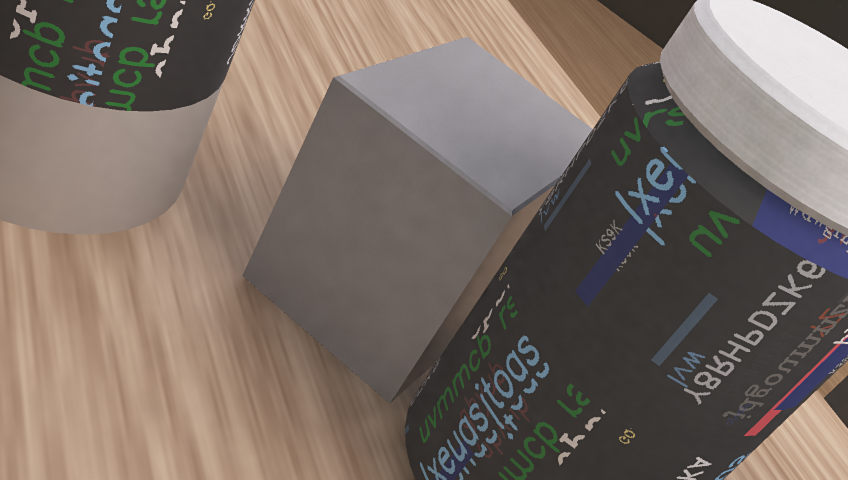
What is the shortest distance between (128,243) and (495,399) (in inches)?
4.30

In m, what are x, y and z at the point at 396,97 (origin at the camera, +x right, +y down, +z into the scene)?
(-0.007, -0.034, 0.218)

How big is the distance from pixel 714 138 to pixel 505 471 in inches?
3.28

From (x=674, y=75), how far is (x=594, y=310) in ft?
0.149

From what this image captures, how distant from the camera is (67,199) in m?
0.226

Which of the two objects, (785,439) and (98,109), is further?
(785,439)

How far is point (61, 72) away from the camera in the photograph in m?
0.203

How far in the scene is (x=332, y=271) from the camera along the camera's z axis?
233mm

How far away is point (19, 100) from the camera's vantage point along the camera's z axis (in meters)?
0.207

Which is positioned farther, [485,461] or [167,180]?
[167,180]

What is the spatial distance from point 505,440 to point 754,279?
2.54 inches

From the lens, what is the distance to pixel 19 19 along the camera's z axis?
0.195 metres

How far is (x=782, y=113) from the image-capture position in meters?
0.146

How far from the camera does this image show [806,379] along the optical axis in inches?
6.71

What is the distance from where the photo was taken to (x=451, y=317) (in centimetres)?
22.7

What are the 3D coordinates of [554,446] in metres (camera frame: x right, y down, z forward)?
(0.026, 0.042, 0.185)

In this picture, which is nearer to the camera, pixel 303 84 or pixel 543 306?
pixel 543 306

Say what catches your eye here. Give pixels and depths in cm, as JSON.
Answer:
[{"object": "block", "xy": [409, 205], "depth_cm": 21.4}]
